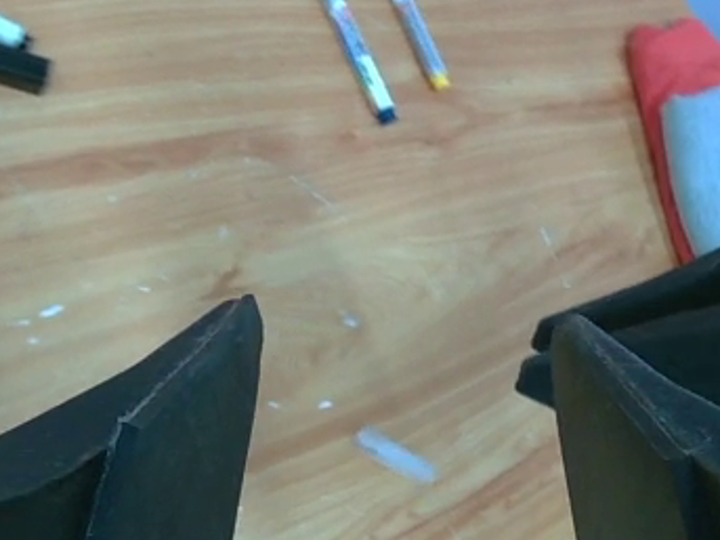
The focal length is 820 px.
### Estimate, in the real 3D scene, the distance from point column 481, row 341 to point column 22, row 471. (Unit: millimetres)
376

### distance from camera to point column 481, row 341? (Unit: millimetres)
442

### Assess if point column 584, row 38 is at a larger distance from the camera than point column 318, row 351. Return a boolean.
True

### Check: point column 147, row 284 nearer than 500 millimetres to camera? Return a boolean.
True

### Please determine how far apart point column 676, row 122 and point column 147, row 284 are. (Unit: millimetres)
386

